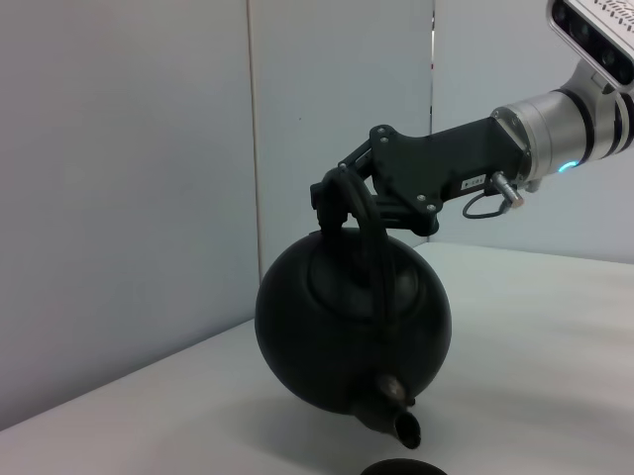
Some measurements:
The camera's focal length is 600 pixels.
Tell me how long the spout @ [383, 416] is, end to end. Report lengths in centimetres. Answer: 3.7 centimeters
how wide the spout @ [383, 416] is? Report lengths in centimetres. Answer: 1.8 centimeters
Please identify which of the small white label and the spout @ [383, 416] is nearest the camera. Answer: the spout
